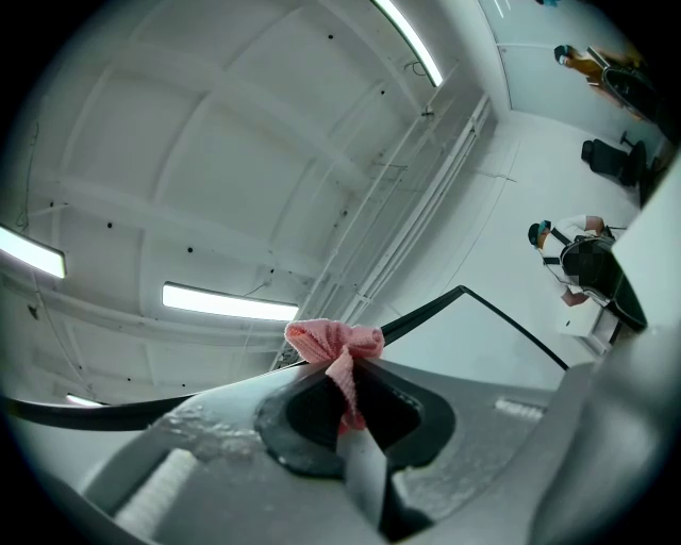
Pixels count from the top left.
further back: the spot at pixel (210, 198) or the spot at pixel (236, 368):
The spot at pixel (236, 368)
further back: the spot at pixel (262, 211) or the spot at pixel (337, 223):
The spot at pixel (337, 223)
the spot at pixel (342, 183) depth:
2.18 meters
